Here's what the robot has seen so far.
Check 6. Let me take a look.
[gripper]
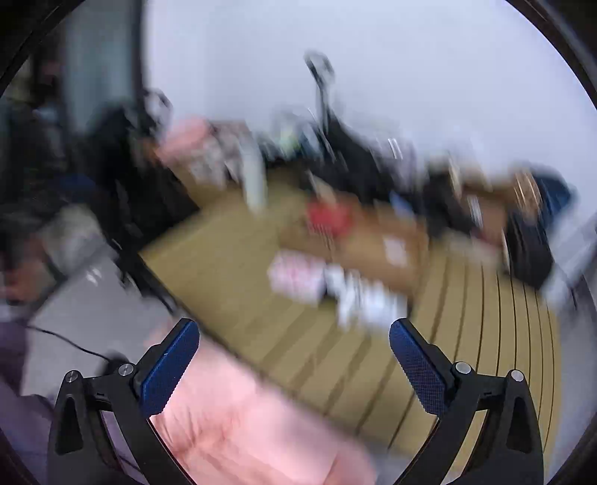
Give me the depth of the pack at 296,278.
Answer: The photo places the pack at 296,278 at a depth of 44.0 centimeters.
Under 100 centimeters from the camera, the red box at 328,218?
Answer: Yep
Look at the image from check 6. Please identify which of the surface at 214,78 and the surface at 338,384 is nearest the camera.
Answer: Between the surface at 214,78 and the surface at 338,384, the one that comes first in depth is the surface at 338,384.
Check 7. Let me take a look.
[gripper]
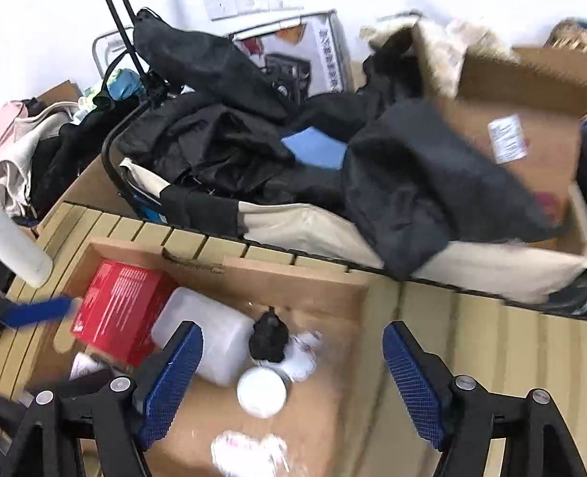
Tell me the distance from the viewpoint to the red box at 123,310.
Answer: The z-distance from the camera to the red box at 123,310 is 25.6 centimeters.
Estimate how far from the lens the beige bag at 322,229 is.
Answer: From where the picture was taken, the beige bag at 322,229 is about 31.3 centimeters away.
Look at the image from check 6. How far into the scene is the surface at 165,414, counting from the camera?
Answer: Looking through the camera, the surface at 165,414 is about 22.5 centimeters away.
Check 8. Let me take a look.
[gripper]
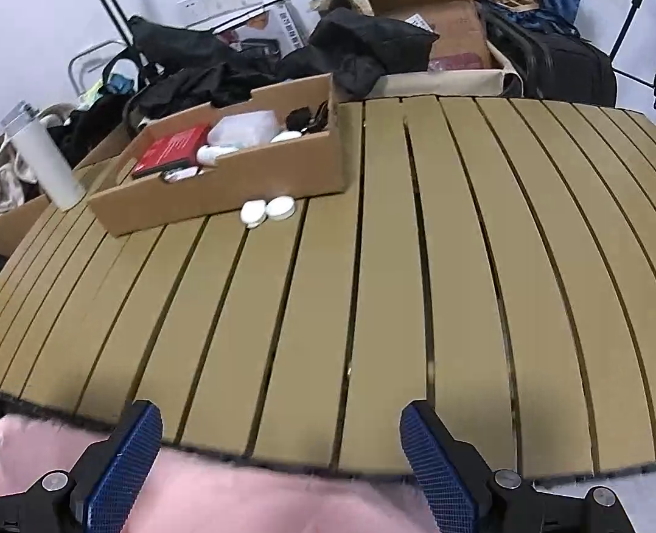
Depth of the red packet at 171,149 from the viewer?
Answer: The depth of the red packet at 171,149 is 49.2 centimeters.
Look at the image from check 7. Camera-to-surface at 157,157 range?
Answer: The estimated depth of the surface at 157,157 from the camera is 44.4 centimeters.
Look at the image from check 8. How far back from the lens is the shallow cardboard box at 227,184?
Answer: The distance from the camera to the shallow cardboard box at 227,184 is 38.3 centimeters.
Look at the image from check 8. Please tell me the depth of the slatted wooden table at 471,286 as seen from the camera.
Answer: Measured from the camera, the slatted wooden table at 471,286 is 28.2 centimeters away.
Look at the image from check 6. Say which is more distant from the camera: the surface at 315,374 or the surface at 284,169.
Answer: Checking the surface at 315,374 against the surface at 284,169, the farther from the camera turns out to be the surface at 284,169.
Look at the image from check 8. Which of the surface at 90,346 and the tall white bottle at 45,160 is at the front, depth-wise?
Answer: Checking the surface at 90,346 against the tall white bottle at 45,160, the one with less depth is the surface at 90,346.
